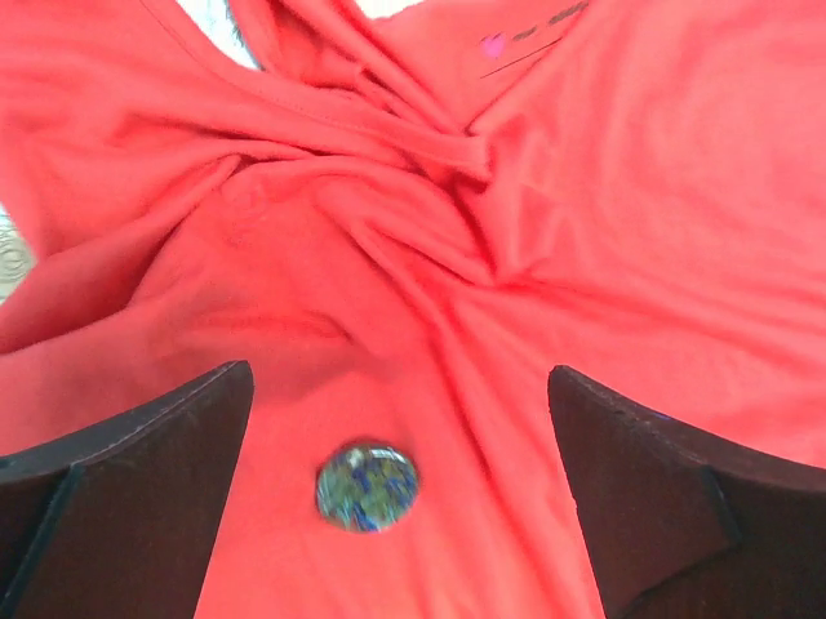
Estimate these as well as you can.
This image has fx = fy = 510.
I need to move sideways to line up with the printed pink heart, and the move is 0.038 m to the right.
